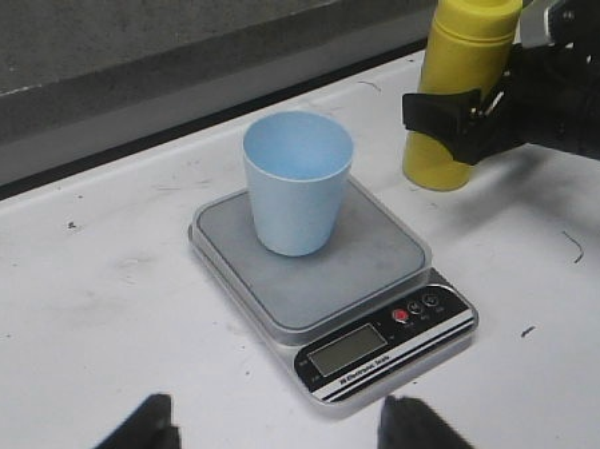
Always grabbing the leftmost remaining item in view, which of the cup at 297,153 or the bottle at 472,32 gets picked second?
=> the bottle
If this photo were mirrored by mistake, on which side of the bottle at 472,32 would the cup at 297,153 appear, right or left?
=> right
